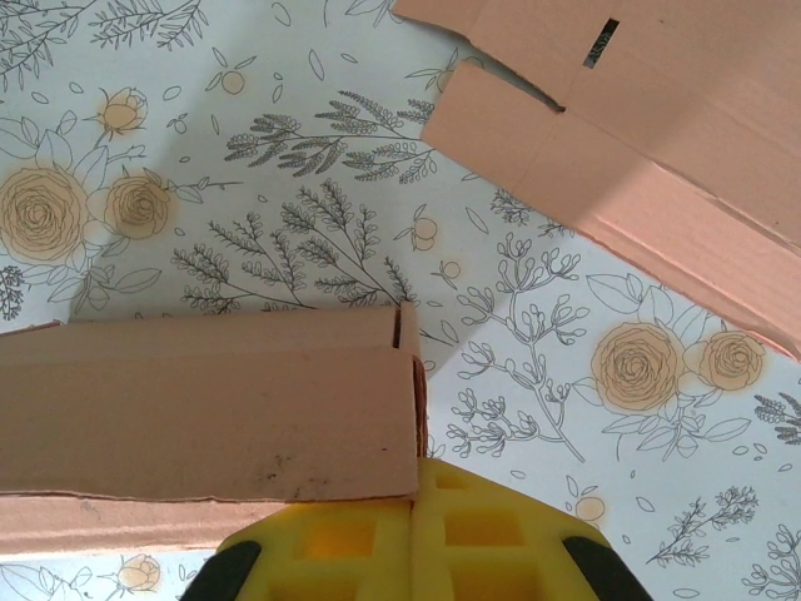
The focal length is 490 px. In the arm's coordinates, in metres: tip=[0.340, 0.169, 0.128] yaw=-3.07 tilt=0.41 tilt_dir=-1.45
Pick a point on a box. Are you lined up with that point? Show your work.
Box: pixel (157, 435)
Spot straight below the gripper: (411, 375)
Gap right in the image ≈ -0.047 m
Gap up in the image ≈ 0.011 m (measured in the arm's xy plane; from this camera angle, the point appears below the landing spot)
Image right, in the arm's axes = (cos(yaw), sin(yaw)) = (cos(-3.07), sin(-3.07)) = (-0.997, -0.072)
Image up, in the arm's axes = (-sin(yaw), cos(yaw)) = (0.072, -0.997)
Move = gap right × image right + gap up × image up = -0.047 × (-0.997, -0.072) + 0.011 × (0.072, -0.997) = (0.048, -0.008) m
Goal = tip + move = (0.340, 0.169) + (0.048, -0.008) = (0.388, 0.161) m
Distance to move = √(0.048² + (-0.008)²) = 0.049 m
Lined up (within 0.02 m)? 0.049 ≥ 0.02, so no
